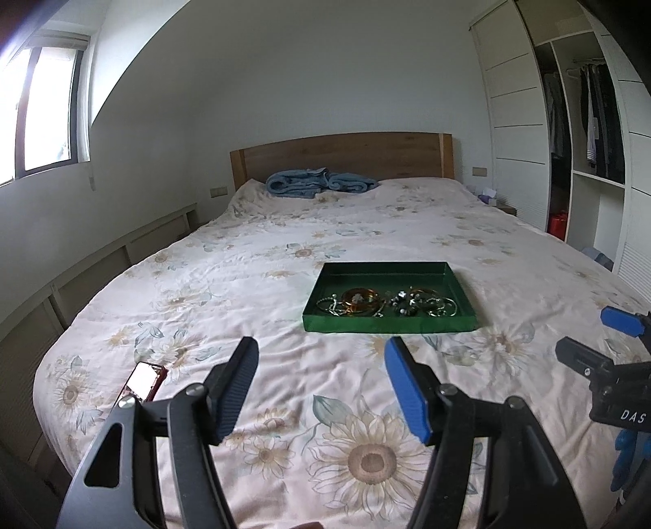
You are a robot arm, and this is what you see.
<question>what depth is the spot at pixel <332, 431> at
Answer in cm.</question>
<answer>25 cm</answer>
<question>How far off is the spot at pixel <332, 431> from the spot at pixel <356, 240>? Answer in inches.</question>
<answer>25 in</answer>
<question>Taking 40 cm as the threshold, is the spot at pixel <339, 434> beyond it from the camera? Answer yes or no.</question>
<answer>no</answer>
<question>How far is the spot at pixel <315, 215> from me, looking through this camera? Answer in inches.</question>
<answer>51 in</answer>
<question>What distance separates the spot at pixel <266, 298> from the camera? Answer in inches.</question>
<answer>21 in</answer>
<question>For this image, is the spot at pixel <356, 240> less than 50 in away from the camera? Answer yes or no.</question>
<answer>yes</answer>
